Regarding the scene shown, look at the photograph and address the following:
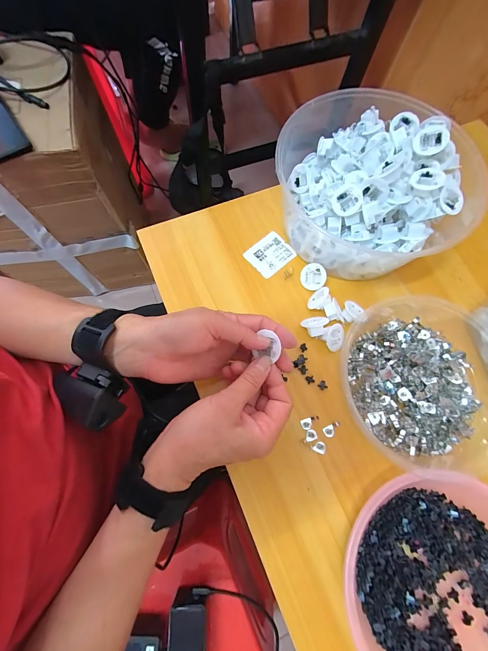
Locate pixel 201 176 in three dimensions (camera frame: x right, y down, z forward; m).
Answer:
(-0.114, -0.398, 0.743)

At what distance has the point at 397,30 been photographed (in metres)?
0.542

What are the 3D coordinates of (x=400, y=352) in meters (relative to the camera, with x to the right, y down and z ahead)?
(0.182, 0.031, 0.324)

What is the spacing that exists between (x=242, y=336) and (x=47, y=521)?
0.205m

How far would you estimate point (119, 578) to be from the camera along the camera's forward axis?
202mm

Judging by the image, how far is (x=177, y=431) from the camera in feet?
0.723

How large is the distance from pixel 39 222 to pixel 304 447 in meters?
0.647

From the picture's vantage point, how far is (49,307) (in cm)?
24.7

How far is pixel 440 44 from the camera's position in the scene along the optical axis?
0.529 metres

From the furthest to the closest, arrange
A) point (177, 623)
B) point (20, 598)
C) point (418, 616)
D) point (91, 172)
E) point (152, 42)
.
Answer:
point (152, 42) → point (91, 172) → point (177, 623) → point (418, 616) → point (20, 598)

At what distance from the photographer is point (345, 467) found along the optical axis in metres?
0.302

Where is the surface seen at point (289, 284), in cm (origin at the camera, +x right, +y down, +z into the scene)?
(5.9, -5.3, 36.0)

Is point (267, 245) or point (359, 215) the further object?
point (267, 245)

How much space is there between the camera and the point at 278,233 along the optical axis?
0.383 meters

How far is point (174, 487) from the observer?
217mm

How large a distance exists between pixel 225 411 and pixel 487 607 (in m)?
0.324

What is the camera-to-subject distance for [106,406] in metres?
0.229

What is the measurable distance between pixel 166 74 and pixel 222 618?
1.154 m

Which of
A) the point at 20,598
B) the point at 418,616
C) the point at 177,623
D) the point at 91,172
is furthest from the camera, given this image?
the point at 91,172

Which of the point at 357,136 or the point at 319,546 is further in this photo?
the point at 357,136

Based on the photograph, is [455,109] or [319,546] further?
[455,109]

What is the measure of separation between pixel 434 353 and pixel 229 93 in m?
1.214

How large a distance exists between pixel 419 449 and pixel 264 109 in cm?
138.7
